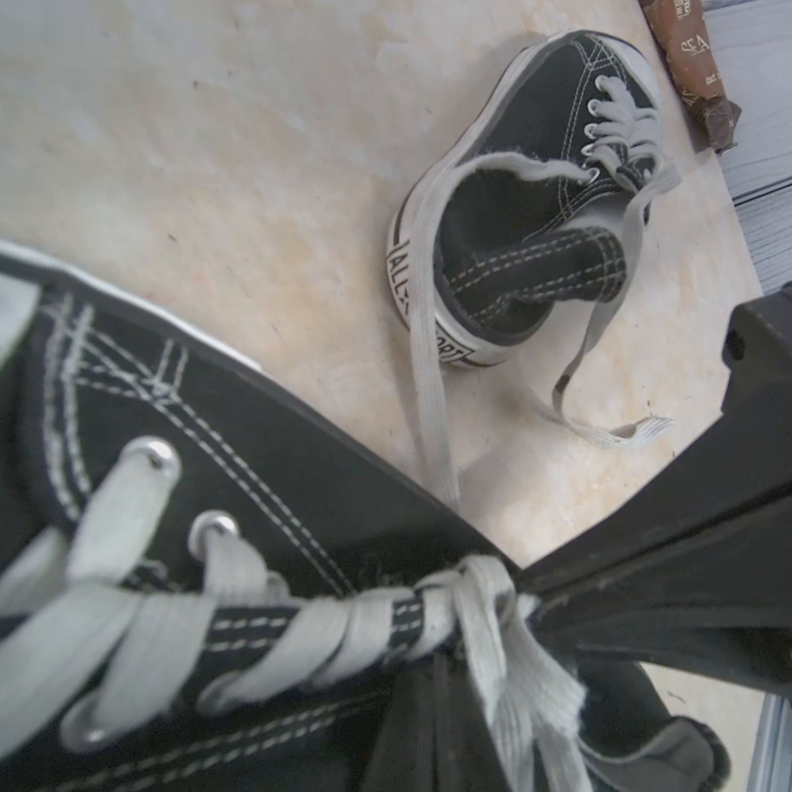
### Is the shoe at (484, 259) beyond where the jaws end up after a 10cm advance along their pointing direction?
No.

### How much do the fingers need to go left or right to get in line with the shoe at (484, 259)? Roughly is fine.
Roughly 2cm to the right for the shoe at (484, 259).

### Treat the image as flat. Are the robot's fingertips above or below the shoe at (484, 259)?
The robot's fingertips appear below the shoe at (484, 259) in the image.

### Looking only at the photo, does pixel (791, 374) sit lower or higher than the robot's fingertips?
Pixel (791, 374) is higher in the photo.

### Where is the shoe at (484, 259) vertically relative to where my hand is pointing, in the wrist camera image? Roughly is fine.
About 7cm up.

